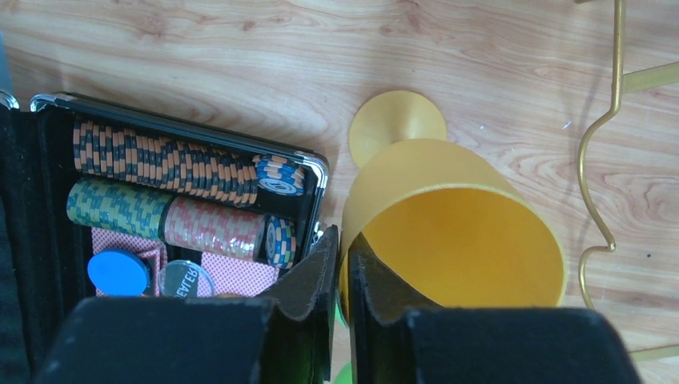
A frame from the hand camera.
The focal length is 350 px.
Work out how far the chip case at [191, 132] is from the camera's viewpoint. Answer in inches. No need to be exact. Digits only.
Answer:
9
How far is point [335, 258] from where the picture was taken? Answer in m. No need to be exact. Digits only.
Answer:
0.12
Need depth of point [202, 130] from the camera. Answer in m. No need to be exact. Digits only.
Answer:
0.24
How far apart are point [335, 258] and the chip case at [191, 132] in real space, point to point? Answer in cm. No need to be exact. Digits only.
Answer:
17
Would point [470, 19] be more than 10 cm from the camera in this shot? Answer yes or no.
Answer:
Yes
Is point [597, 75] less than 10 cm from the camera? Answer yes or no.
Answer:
No
